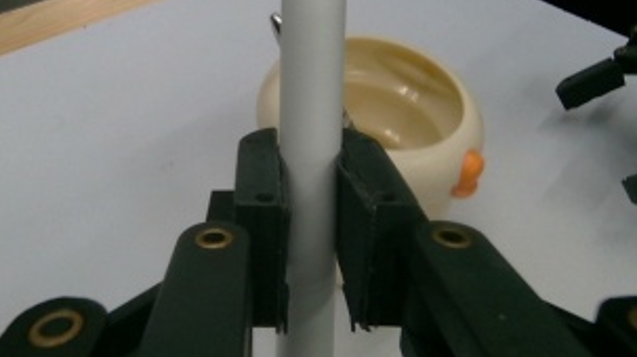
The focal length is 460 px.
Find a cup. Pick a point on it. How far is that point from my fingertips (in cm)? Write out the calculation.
Where the fingertips would meet: pixel (295, 171), depth ≈ 11.4 cm
Cup: pixel (408, 103), depth ≈ 23.8 cm
Forward = object depth − fingertip depth = 23.8 − 11.4 = 12.4 cm
Right of the fingertips ≈ 7.0 cm
Down from the fingertips ≈ -2.7 cm
Total distance = √(forward² + right² + down²) = √(12.4² + 7.0² + (-2.7)²) = 14.5 cm
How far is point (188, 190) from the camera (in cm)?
28.1
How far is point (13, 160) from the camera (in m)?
0.287
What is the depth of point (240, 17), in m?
0.418
